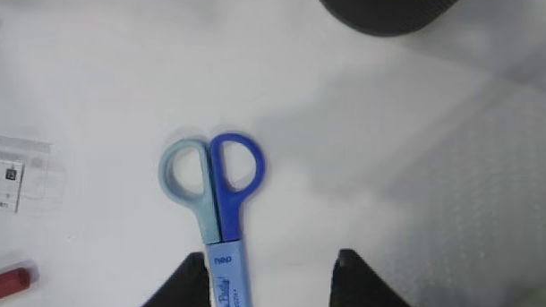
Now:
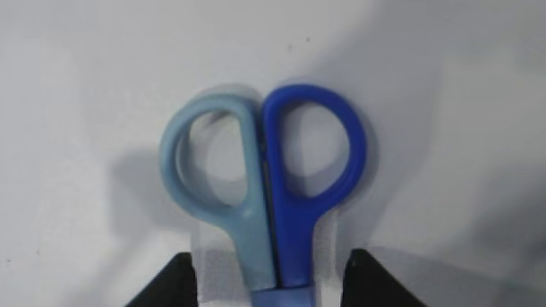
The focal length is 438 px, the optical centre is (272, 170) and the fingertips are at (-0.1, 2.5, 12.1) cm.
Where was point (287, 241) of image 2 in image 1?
[225, 214]
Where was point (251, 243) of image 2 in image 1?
[207, 217]
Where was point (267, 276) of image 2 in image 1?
[215, 235]
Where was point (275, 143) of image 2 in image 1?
[217, 164]
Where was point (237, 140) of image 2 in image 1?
[198, 163]
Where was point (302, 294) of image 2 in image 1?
[235, 245]
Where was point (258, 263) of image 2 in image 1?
[210, 228]
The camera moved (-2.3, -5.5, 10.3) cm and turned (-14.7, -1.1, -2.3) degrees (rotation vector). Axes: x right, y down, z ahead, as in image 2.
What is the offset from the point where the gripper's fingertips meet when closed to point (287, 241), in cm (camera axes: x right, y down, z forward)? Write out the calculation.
Match in image 1: (225, 214)
Lens distortion: small
Without the rotation = (225, 214) rotated by (14.7, 1.1, 2.3) degrees = (234, 99)
Disparity in y = 99 - 241 = -142 px
Pixels from centre = 99 - 170 = -71 px
Depth = (focal length · move down - pixels from centre · move ahead) / disparity = (438 · (-5.5) - (-71) · 10.3) / (-142) = (-2409 - (-731.3)) / (-142) = -1677.7 / (-142) = 11.8 cm
Right of the camera = (x - centre x) · depth / focal length = (287 - 272) · 11.8 / 438 = 0.4 cm
Down from the camera = (y - centre y) · depth / focal length = (241 - 170) · 11.8 / 438 = 1.9 cm
From the fingertips = (right, down, depth) - fingertips = (0.4, 1.9, 11.8) - (-0.1, 2.5, 12.1) = (0.5, -0.6, -0.3) cm
Is that point where the fingertips would close? yes
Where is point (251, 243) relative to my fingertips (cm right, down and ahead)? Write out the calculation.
Match in image 1: (207, 217)
Lens distortion: small
Without the rotation = (207, 217) rotated by (14.7, 1.1, 2.3) degrees = (216, 101)
Disparity in y = 101 - 243 = -142 px
Pixels from centre = 101 - 170 = -69 px
Depth = (focal length · move down - pixels from centre · move ahead) / disparity = (438 · (-5.5) - (-69) · 10.3) / (-142) = (-2409 - (-710.7)) / (-142) = -1698.3 / (-142) = 12.0 cm
Right of the camera = (x - centre x) · depth / focal length = (251 - 272) · 12.0 / 438 = -0.6 cm
Down from the camera = (y - centre y) · depth / focal length = (243 - 170) · 12.0 / 438 = 2.0 cm
From the fingertips = (right, down, depth) - fingertips = (-0.6, 2.0, 12.0) - (-0.1, 2.5, 12.1) = (-0.5, -0.5, -0.1) cm
Is that point where the fingertips would close? yes
